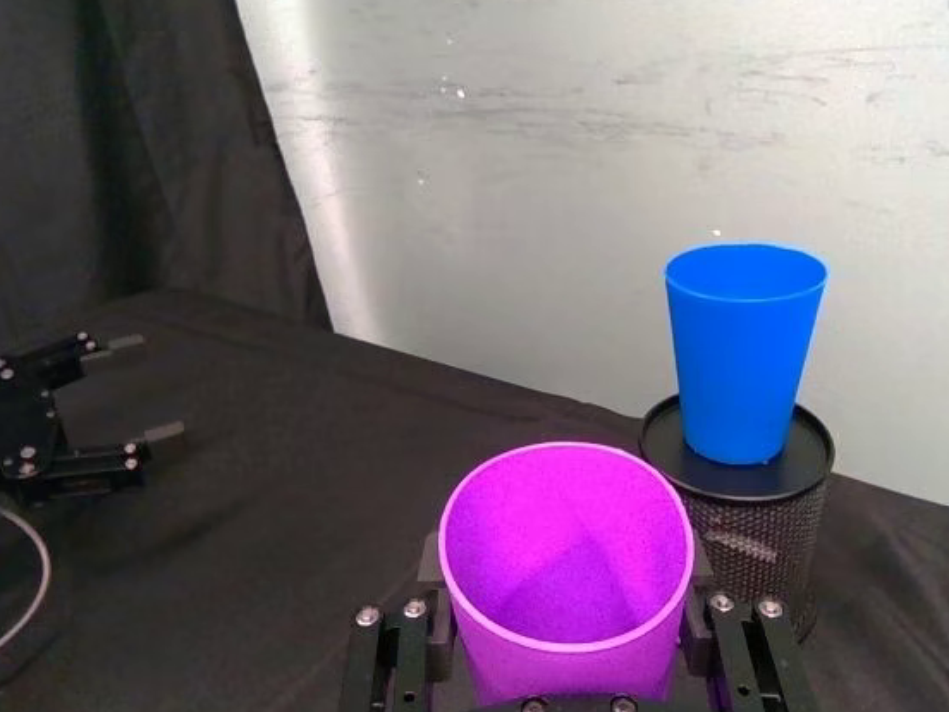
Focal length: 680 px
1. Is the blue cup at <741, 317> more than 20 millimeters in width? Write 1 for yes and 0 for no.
1
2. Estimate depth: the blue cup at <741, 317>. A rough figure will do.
Somewhere near 251 millimeters.
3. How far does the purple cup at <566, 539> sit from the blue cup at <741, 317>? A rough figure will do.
Estimated: 126 millimeters.
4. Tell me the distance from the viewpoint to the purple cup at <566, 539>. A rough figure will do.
Roughly 163 millimeters from the viewpoint.
